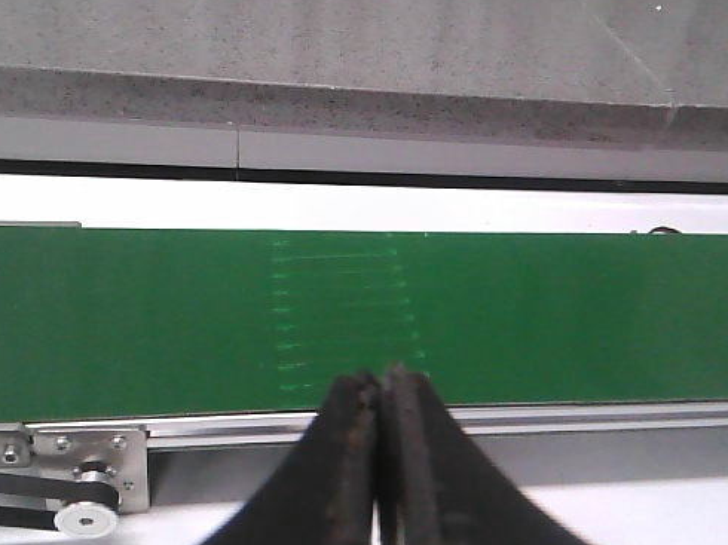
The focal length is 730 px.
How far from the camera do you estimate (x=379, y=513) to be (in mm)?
111

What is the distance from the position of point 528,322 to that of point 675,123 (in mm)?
319

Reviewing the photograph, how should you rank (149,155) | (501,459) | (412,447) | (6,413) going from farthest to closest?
1. (149,155)
2. (501,459)
3. (6,413)
4. (412,447)

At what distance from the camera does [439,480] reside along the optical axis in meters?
0.082

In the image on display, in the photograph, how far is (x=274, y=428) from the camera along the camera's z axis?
36.0cm

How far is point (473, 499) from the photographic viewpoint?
0.255ft

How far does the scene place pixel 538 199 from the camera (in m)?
0.661

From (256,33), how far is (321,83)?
10.7 centimetres

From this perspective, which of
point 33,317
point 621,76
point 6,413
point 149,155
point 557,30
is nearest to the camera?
point 6,413

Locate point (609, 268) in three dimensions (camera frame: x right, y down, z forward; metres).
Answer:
(0.161, -0.003, 0.476)

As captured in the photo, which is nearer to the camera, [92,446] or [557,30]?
[92,446]

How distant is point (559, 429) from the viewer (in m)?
0.397

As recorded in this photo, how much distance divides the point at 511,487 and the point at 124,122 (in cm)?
56.5

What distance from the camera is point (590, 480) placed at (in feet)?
1.428

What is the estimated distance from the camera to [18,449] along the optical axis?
0.339 m

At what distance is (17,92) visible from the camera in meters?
0.557

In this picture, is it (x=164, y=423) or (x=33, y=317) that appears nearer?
(x=164, y=423)

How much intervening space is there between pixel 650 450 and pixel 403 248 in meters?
0.198

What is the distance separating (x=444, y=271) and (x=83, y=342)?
0.213 metres

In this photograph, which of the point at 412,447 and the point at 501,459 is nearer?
the point at 412,447

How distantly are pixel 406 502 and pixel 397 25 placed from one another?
0.667m

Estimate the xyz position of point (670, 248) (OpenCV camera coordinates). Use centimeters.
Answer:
(21.0, -1.6, 49.9)

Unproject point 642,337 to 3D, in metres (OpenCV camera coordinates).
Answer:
(0.163, 0.038, 0.428)
